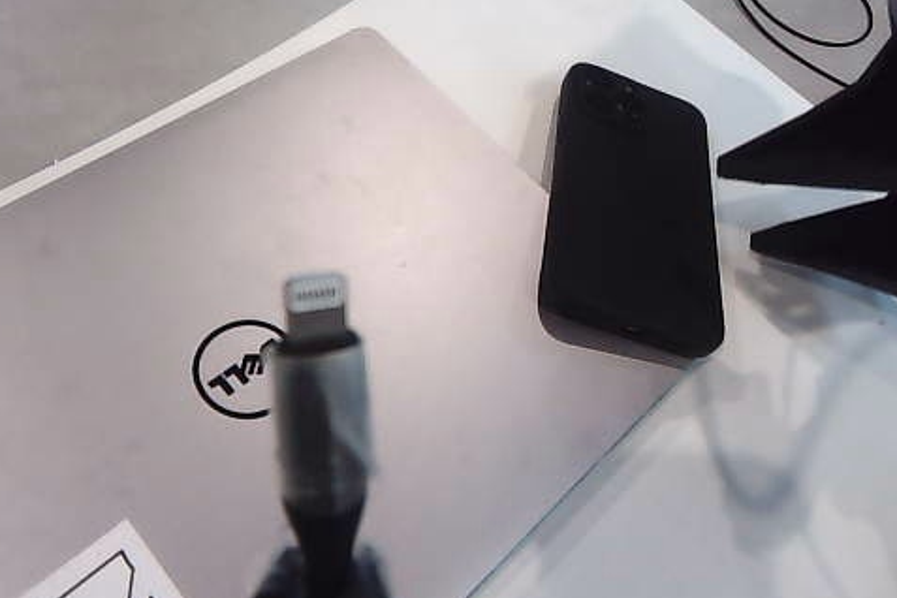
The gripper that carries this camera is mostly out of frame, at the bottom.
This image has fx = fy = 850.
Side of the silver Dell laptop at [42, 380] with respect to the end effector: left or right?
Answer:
Left
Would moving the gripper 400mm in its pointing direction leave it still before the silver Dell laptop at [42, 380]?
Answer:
Nope
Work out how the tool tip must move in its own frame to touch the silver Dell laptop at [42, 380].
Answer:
Left 123mm, down 114mm and forward 177mm
